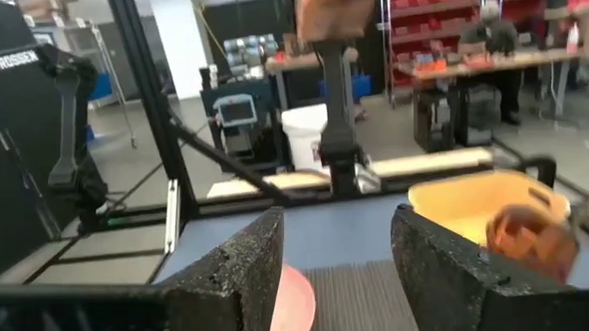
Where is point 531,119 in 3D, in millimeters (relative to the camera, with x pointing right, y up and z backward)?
(2363, 462, -3100)

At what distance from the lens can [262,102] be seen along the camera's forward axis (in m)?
2.74

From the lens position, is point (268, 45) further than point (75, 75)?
Yes

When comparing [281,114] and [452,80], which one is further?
[452,80]

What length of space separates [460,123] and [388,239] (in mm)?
2626

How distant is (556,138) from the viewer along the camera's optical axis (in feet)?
8.72

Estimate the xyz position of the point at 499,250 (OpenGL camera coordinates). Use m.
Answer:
(0.228, -0.095, -0.348)

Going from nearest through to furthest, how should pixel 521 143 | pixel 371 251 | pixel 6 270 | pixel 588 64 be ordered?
pixel 371 251, pixel 6 270, pixel 521 143, pixel 588 64

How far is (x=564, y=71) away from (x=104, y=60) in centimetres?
488.8

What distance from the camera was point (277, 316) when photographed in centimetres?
43.8

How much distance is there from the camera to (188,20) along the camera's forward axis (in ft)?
14.49

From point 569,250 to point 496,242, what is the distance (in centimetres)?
6.7

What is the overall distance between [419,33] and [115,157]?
4109mm

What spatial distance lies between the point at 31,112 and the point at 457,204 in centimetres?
292.2

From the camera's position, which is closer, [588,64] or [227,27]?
[588,64]

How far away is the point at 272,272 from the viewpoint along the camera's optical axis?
8.6cm

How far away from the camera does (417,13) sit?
12.667 feet

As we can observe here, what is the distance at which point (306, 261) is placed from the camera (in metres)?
0.54

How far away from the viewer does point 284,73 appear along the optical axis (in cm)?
274.8

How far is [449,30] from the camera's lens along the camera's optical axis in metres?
3.88

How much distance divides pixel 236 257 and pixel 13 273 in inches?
111.54

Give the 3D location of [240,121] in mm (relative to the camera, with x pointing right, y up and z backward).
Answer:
(-450, 373, -2716)

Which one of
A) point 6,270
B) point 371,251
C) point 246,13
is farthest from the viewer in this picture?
point 246,13
